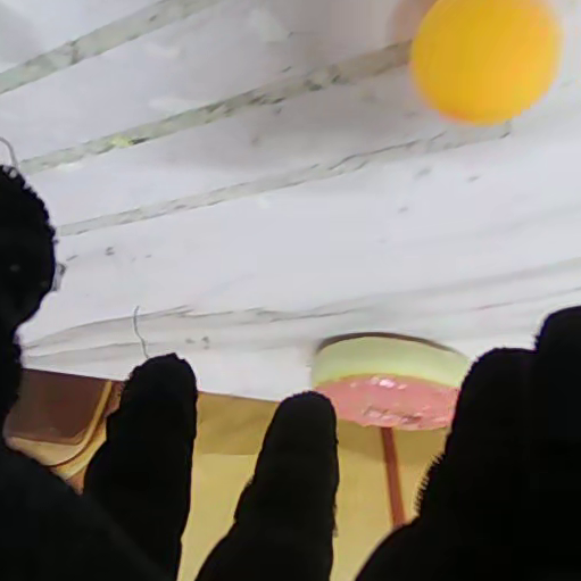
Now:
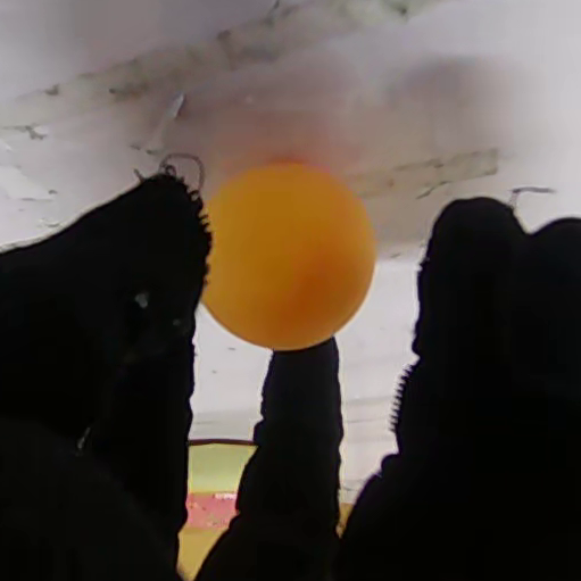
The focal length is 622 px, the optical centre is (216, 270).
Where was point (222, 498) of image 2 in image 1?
[379, 383]
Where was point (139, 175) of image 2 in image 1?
[366, 11]
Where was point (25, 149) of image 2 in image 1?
out of view
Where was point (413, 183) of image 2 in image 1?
out of view
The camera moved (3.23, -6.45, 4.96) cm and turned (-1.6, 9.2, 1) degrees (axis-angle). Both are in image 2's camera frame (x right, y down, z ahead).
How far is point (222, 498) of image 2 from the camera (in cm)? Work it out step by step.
Same point in image 1: (379, 383)
Lens distortion: small
With the camera's turn undone = (379, 383) rotated by (1.6, -9.2, -1) degrees = (277, 360)
Parallax in y = 360 − 498 = -138 px
Pixels from centre = 360 − 270 = 90 px
Depth = (focal length × move down − pixels from centre × move ahead) / parallax = (622 × (-6.45) − 90 × 4.96) / (-138) = (-4011.9 − 446.4) / (-138) = -4458.3 / (-138) = 32.3 cm
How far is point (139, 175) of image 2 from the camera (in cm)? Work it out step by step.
Same point in image 1: (366, 11)
Lens distortion: small
With the camera's turn undone = (366, 11) rotated by (1.6, -9.2, -1) degrees = (260, -5)
Parallax in y = -5 − 175 = -180 px
Pixels from centre = -5 − 270 = -275 px
Depth = (focal length × move down − pixels from centre × move ahead) / parallax = (622 × (-6.45) − (-275) × 4.96) / (-180) = (-4011.9 − (-1364)) / (-180) = -2647.9 / (-180) = 14.7 cm
